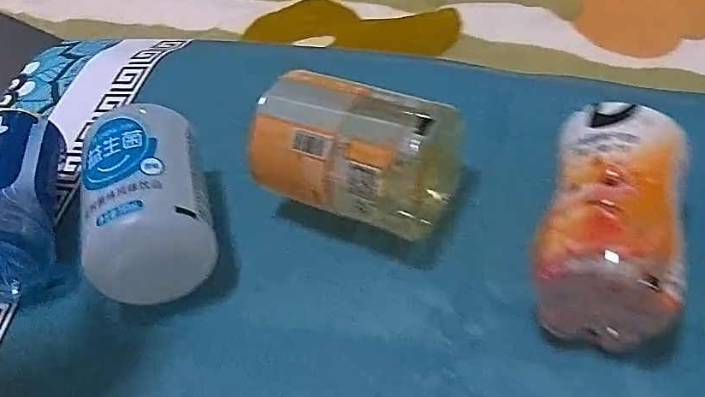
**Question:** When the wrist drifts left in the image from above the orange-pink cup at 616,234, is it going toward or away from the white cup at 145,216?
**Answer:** toward

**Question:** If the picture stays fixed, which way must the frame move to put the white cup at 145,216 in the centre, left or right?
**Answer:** left

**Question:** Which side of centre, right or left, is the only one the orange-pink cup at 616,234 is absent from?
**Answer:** left

